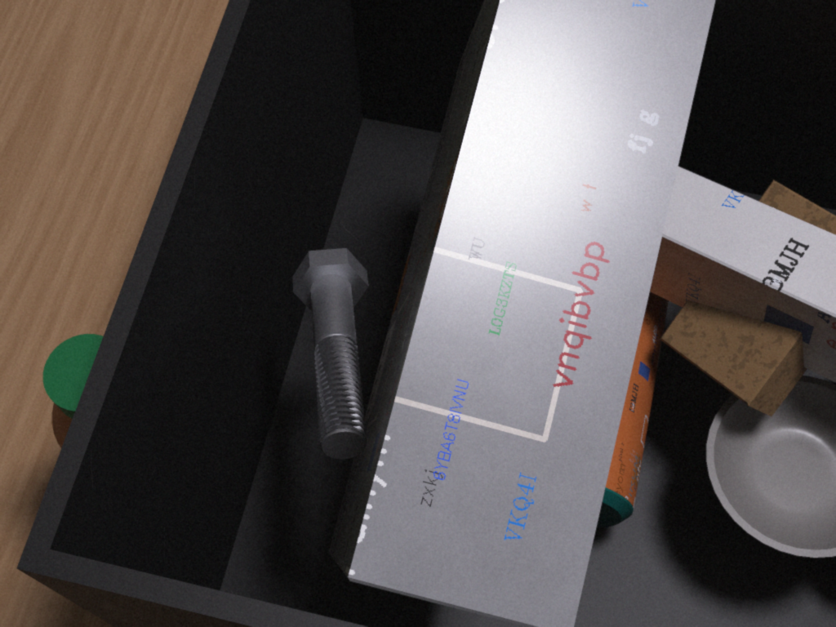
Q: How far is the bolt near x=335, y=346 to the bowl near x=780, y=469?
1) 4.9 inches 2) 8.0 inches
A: 2)
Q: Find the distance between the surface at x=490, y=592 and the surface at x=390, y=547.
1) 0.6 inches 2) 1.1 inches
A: 2)
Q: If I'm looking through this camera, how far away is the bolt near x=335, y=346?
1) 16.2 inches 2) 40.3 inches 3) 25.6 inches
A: 1)
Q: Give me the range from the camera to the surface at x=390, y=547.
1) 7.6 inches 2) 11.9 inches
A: 2)
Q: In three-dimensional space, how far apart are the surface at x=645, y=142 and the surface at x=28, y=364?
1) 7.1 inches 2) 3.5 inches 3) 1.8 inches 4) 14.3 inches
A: 4)
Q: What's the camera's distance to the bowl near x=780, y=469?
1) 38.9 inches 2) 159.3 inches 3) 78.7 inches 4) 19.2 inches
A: 4)
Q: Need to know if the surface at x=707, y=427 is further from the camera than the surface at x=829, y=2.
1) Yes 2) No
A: 1)
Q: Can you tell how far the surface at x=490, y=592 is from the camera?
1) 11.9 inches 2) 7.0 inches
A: 1)
